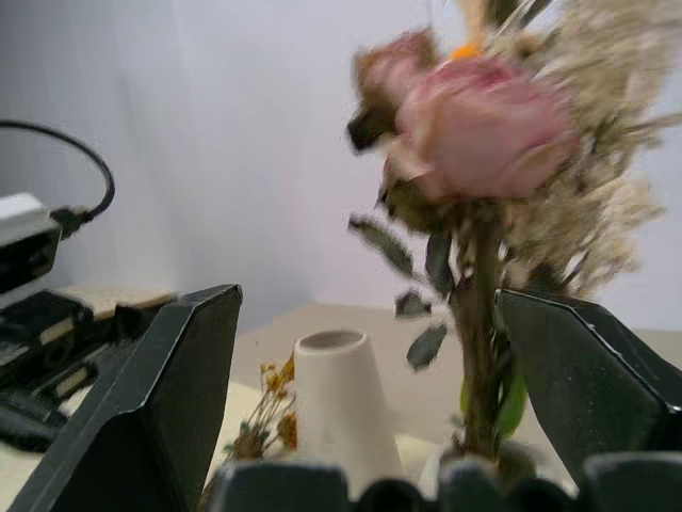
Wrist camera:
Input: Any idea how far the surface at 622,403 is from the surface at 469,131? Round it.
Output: roughly 8 centimeters
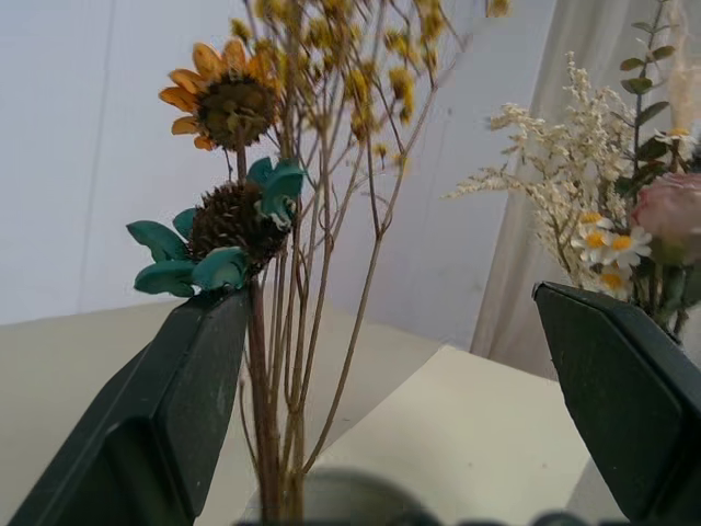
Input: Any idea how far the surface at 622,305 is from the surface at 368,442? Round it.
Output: roughly 37 centimeters
